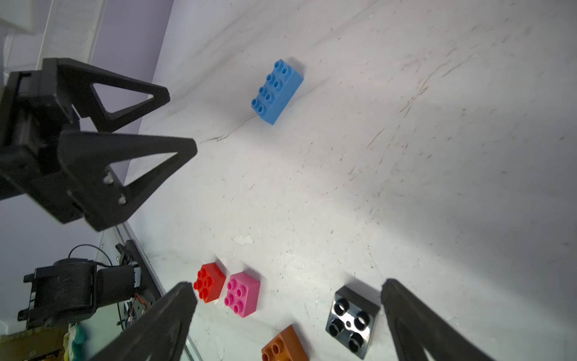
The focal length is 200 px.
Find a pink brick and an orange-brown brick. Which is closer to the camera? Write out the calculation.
Pink brick: at (243, 287), depth ≈ 22.2 cm
Orange-brown brick: at (283, 349), depth ≈ 18.5 cm
Comparison: 18.5 < 22.2
Answer: orange-brown brick
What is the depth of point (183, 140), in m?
0.162
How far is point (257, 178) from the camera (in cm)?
26.1
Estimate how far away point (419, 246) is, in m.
0.151
